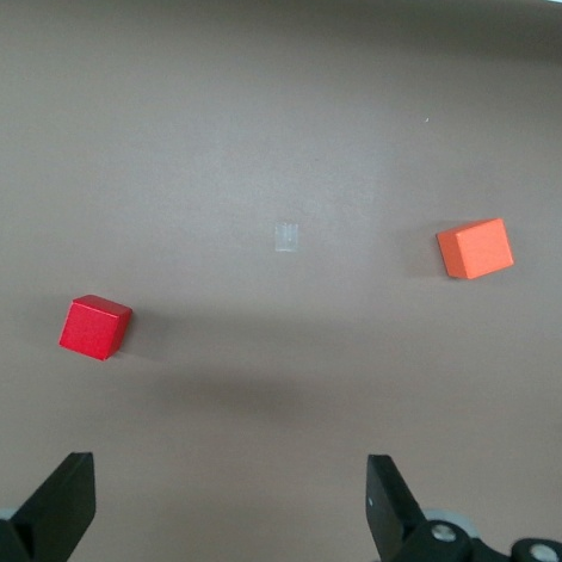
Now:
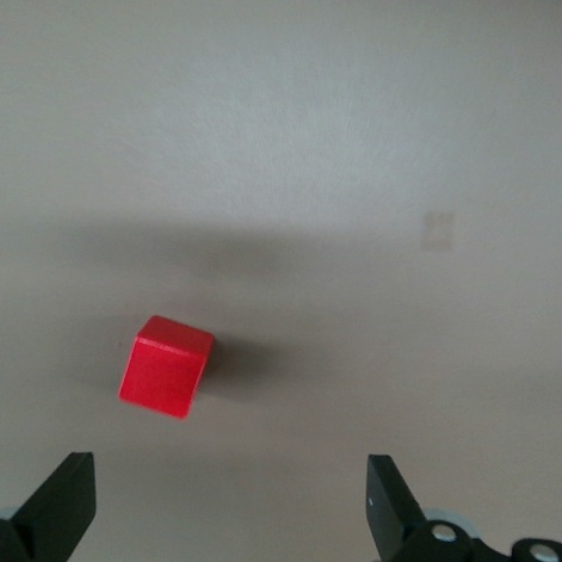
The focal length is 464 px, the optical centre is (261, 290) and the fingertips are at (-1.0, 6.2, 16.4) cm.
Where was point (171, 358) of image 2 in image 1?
[97, 317]
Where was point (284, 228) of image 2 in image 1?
[179, 234]
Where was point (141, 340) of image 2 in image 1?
[76, 304]
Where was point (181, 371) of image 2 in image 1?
[105, 327]
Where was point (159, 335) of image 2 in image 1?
[90, 303]
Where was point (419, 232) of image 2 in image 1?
[273, 236]
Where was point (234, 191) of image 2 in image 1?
[145, 208]
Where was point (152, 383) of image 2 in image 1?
[82, 334]
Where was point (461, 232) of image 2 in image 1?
[302, 236]
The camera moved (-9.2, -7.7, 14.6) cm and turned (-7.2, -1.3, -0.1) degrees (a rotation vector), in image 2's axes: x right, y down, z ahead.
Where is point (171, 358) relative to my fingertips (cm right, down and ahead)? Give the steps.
Same point in image 1: (97, 317)
Lens distortion: small
Without the rotation = (97, 317) rotated by (7.2, 1.3, 0.1) degrees = (109, 258)
Shift in y = 258 - 358 = -100 px
Pixels from centre = 258 - 290 = -32 px
Depth = (focal length * move down - pixels from centre * move ahead) / shift = (464 * (-7.7) - (-32) * 14.6) / (-100) = (-3572.8 - (-467.2)) / (-100) = -3105.6 / (-100) = 31.1 cm
Right of the camera = (x - centre x) * depth / focal length = (171 - 261) * 31.1 / 464 = -6.0 cm
Down from the camera = (y - centre y) * depth / focal length = (358 - 290) * 31.1 / 464 = 4.6 cm
Offset = (right, down, depth) - fingertips = (-6.0, 4.6, 31.1) - (-1.0, 6.2, 16.4) = (-5.0, -1.6, 14.7) cm
Between the fingers? no
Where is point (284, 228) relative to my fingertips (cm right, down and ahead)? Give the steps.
Same point in image 1: (179, 234)
Lens distortion: small
Without the rotation = (179, 234) rotated by (7.2, 1.3, 0.1) degrees = (188, 174)
Shift in x = 188 - 284 = -96 px
Pixels from centre = 188 - 261 = -73 px
Depth = (focal length * move right - pixels from centre * move ahead) / shift = (464 * (-9.2) - (-73) * 14.6) / (-96) = (-4268.8 - (-1065.8)) / (-96) = -3203 / (-96) = 33.4 cm
Right of the camera = (x - centre x) * depth / focal length = (284 - 261) * 33.4 / 464 = 1.7 cm
Down from the camera = (y - centre y) * depth / focal length = (228 - 290) * 33.4 / 464 = -4.5 cm
Offset = (right, down, depth) - fingertips = (1.7, -4.5, 33.4) - (-1.0, 6.2, 16.4) = (2.7, -10.7, 17.0) cm
Between the fingers? no
